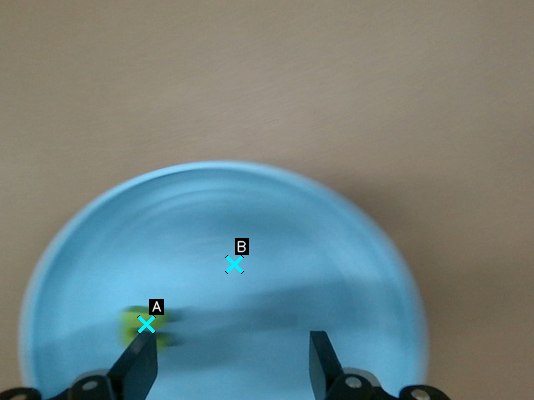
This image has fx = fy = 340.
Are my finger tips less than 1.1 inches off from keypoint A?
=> no
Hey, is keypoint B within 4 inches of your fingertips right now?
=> yes
